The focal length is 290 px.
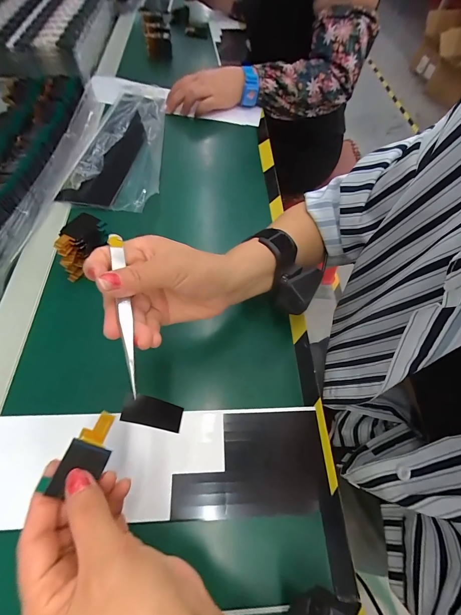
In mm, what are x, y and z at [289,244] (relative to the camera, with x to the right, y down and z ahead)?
(61, -65, 298)

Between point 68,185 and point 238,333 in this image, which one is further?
point 68,185

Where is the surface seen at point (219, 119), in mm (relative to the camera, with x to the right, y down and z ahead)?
(-21, -352, 541)

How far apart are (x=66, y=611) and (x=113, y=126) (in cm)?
59.1

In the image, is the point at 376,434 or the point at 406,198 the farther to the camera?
the point at 376,434

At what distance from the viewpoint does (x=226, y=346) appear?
1.107ft

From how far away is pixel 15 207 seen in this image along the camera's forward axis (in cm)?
35.3

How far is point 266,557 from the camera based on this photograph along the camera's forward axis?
0.239 meters

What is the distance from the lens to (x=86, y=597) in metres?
0.135

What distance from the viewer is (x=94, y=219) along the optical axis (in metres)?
0.332

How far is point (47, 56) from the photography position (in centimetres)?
56.8

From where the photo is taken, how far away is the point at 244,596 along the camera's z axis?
21.7 centimetres

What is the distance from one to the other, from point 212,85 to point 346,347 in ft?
1.678

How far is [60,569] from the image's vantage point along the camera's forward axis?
0.508 ft

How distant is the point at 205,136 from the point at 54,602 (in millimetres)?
636

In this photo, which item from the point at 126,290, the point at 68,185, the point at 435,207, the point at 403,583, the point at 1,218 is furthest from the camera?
the point at 68,185

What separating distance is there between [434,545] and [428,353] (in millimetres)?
178

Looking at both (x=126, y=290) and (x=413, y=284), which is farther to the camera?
(x=413, y=284)

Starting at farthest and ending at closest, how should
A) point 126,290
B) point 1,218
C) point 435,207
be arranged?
point 1,218 → point 435,207 → point 126,290

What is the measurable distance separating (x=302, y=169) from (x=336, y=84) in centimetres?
32.3

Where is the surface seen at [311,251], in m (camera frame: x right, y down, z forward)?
(0.093, -0.065, 0.334)

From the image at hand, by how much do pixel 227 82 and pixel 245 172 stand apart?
0.162 metres

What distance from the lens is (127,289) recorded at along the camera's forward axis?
0.194m
